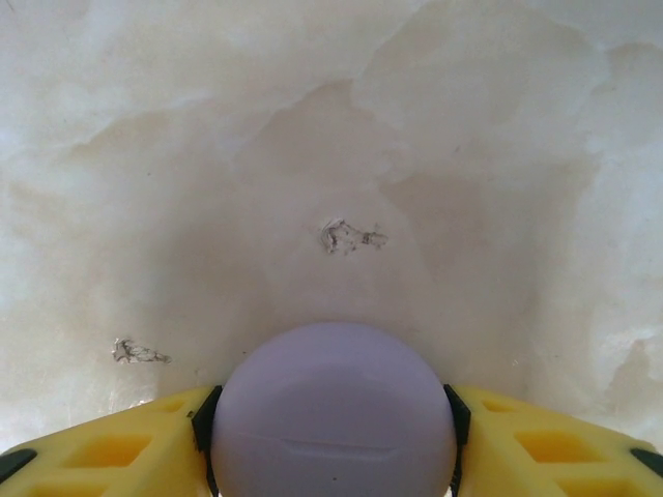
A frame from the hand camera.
### up or down, gripper frame, gripper line to the lilac case at 332,384, how far
1.9 cm up.

